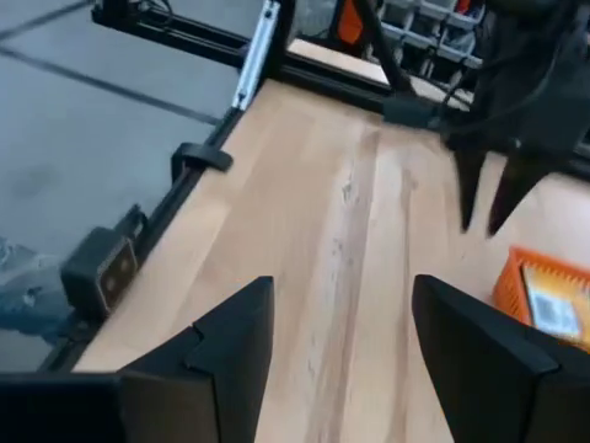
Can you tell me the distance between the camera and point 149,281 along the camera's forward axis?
0.327 m

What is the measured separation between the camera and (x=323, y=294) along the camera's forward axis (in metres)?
0.354

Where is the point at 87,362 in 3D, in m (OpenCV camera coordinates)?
(-0.142, 0.096, 0.273)

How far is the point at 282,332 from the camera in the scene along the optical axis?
1.048 ft

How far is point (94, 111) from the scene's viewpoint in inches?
68.68

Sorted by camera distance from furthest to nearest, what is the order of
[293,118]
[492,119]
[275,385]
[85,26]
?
[85,26], [293,118], [275,385], [492,119]

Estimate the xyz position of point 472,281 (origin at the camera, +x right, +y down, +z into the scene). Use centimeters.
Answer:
(18.5, 6.2, 40.7)

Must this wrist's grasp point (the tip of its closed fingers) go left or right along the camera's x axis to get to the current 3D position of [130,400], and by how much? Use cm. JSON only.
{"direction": "left", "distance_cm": 2.8}

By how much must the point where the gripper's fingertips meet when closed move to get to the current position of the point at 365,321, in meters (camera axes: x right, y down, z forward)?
(0.048, 0.068, 0.235)

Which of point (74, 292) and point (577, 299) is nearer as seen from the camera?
point (74, 292)

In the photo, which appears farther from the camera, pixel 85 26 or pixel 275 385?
pixel 85 26

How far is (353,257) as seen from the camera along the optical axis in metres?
0.393

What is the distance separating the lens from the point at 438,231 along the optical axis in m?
0.450

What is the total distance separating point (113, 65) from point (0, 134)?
27.96 inches

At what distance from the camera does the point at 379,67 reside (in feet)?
2.287

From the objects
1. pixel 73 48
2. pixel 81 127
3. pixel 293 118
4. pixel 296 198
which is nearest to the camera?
pixel 296 198

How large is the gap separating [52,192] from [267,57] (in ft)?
3.767

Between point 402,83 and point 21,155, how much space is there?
57.66 inches

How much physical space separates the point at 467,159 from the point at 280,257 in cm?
18.2

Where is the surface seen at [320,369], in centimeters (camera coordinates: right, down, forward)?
(2.0, 11.4, 30.4)

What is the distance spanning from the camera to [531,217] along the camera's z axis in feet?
1.678

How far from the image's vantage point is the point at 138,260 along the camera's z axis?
33.7 cm

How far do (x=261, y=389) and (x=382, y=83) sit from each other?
62.7cm

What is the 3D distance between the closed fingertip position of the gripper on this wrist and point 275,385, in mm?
208

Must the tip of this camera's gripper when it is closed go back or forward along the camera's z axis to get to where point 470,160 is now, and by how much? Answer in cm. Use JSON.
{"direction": "forward", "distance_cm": 17.4}

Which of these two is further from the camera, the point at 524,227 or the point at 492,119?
the point at 524,227
